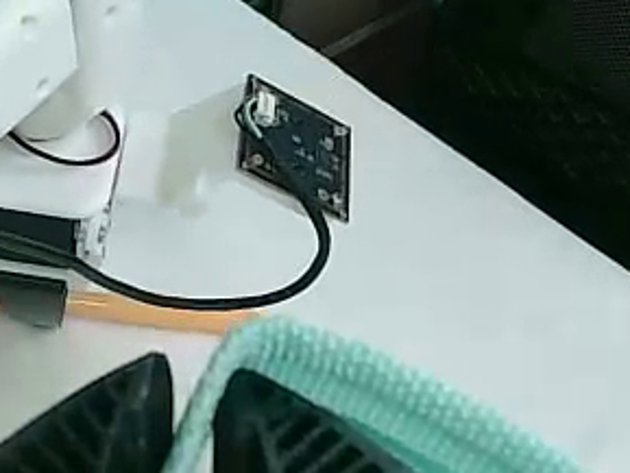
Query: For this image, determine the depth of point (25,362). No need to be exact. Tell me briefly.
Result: Roughly 30 cm from the viewpoint.
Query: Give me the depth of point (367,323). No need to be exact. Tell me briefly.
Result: Close to 34 cm.
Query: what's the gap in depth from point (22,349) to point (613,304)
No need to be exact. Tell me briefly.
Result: Point (613,304) is 7 cm farther back.
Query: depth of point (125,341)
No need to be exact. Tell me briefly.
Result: Its depth is about 31 cm.
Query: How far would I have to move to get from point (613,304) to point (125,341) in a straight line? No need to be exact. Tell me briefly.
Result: 18 cm
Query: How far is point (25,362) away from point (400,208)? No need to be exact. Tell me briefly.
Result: They're about 15 cm apart.
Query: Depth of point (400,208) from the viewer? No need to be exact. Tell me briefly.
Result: It's roughly 37 cm from the lens.
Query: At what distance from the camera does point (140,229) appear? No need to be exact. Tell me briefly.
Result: Estimated at 34 cm.
